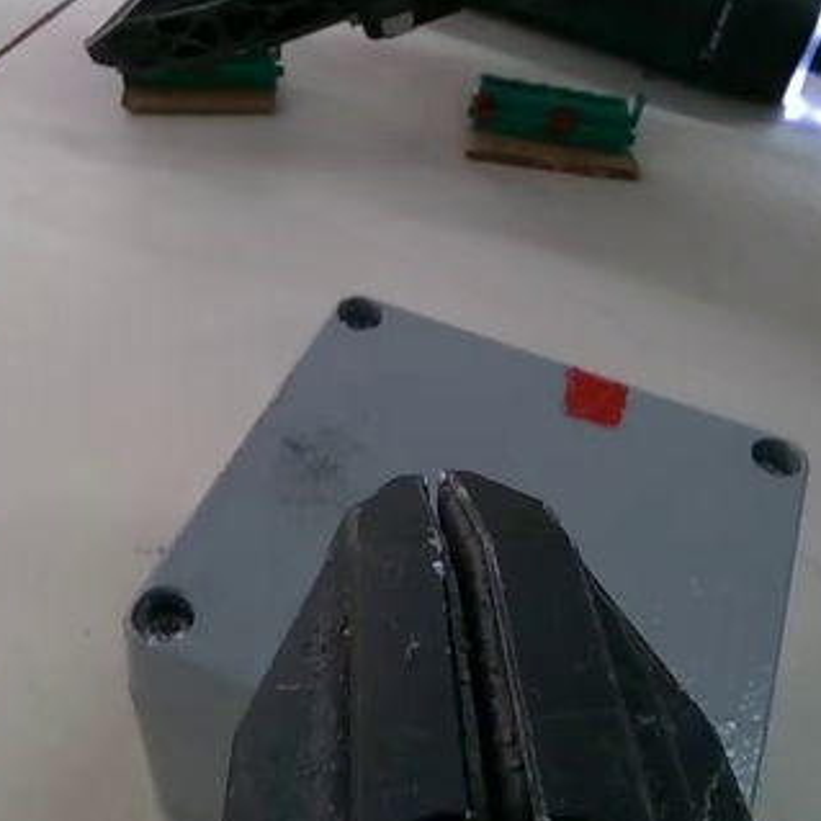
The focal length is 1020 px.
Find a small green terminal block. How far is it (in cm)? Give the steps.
Location: (523, 124)
Edges: (470, 116), (634, 139)
Apparent size = √((634 − 470)² + (139 − 116)²) = 166 px
True size ≈ 4.8 cm
Depth = focal length × true size ÷ apparent size = 1020 × 4.8 ÷ 166 = 29.5 cm
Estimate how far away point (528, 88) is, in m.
0.290
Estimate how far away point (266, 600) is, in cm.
12.9
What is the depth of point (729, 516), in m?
0.144
